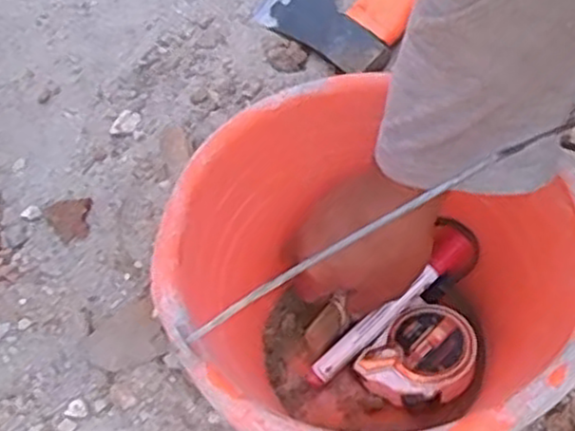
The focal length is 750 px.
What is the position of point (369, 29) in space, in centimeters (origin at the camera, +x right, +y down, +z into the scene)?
(6.9, -15.7, 63.3)

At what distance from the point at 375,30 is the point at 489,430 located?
38.0cm

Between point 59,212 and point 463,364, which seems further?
point 59,212

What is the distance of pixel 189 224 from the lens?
0.433 meters

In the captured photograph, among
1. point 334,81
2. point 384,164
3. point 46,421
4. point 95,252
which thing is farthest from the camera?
point 95,252

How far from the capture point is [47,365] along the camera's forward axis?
56.9 centimetres

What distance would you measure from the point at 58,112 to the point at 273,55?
192 mm

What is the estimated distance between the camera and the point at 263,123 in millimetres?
468

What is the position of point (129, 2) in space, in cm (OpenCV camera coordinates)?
(-14.3, -19.4, 69.1)

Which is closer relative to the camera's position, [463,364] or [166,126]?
[463,364]

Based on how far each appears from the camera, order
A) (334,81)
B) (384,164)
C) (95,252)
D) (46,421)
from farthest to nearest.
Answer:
(95,252) > (46,421) > (334,81) > (384,164)

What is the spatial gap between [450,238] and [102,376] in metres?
0.272

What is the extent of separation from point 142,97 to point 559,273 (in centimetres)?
38.9

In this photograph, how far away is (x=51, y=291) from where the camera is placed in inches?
23.37

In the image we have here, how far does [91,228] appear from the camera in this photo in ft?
2.020

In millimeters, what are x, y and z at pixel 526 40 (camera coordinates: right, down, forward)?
(103, -76, 322)

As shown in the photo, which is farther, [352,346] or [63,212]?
[63,212]

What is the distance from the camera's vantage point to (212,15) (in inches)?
26.75

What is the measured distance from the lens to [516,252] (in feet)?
1.547

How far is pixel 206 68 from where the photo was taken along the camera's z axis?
25.88 inches

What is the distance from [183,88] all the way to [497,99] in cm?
36.2

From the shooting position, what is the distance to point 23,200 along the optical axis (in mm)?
623

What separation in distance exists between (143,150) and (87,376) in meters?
0.193
